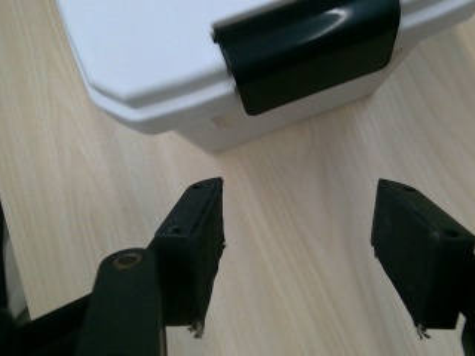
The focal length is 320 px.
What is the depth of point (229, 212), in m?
0.256
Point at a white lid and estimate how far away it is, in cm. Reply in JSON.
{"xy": [159, 80], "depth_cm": 11.7}
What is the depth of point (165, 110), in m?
0.124
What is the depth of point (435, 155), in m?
0.259
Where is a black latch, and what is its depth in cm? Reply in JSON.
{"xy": [313, 43], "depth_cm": 11.8}
